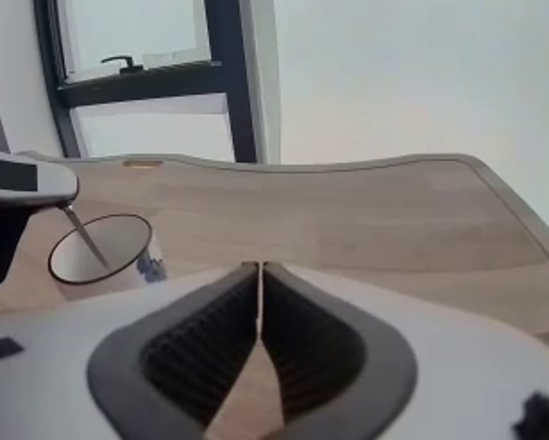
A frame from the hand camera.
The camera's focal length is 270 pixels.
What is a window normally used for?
Letting in light and air

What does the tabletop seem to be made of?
Wood or wood-look laminate

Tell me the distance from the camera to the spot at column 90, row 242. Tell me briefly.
Somewhere near 19.3 centimetres.

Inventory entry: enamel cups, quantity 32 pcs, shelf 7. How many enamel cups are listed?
The entry lists 32 pcs of enamel cups.

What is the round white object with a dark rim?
It is a cup.

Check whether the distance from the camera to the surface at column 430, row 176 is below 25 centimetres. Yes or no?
No

